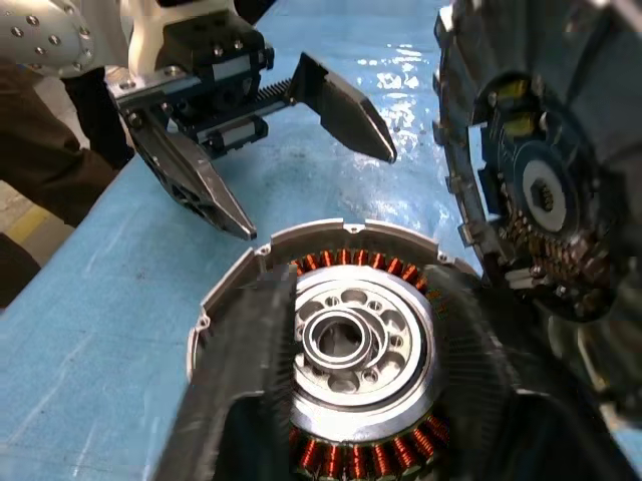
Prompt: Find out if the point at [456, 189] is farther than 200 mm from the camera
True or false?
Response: false

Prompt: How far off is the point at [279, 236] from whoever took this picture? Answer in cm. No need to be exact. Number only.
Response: 14

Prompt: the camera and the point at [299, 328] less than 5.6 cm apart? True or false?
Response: false

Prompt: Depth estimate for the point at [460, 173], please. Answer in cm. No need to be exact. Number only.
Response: 11

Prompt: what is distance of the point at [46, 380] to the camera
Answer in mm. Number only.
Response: 143

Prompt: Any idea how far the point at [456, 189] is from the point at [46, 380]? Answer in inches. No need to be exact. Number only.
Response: 6

